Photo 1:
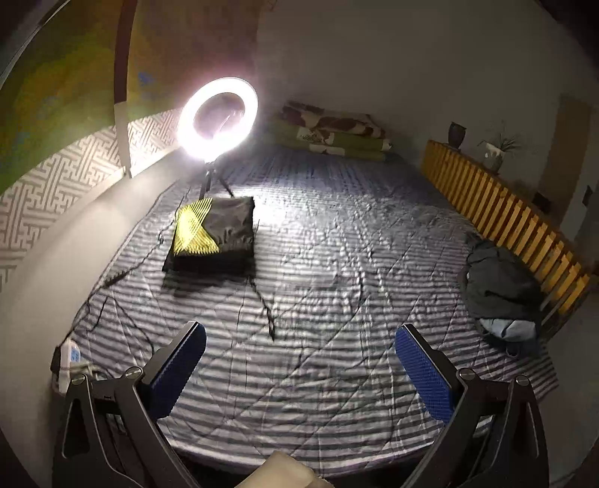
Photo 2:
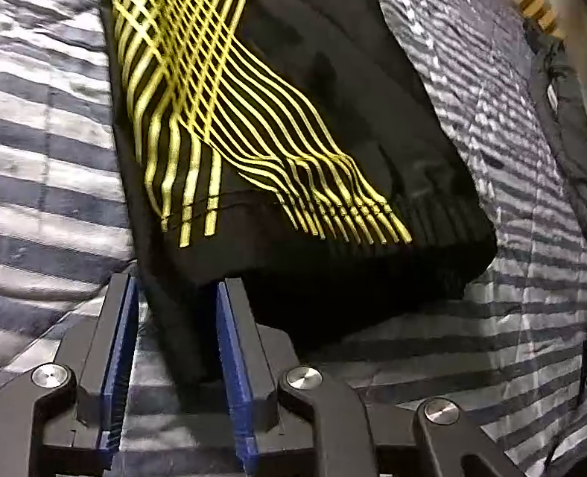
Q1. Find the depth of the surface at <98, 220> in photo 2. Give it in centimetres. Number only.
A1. 16

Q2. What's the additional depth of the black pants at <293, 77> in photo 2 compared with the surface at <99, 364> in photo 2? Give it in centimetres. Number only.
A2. 16

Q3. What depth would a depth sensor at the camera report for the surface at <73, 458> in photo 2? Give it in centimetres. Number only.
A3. 7

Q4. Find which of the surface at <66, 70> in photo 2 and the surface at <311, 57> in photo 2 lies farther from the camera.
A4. surface at <311, 57> in photo 2

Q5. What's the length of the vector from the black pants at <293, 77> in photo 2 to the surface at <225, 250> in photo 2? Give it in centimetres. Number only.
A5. 13

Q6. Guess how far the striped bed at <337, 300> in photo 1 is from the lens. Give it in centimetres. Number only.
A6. 58

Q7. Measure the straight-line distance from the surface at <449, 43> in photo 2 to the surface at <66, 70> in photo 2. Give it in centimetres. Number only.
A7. 44

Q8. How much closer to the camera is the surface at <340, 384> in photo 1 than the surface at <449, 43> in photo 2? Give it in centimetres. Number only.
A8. 6

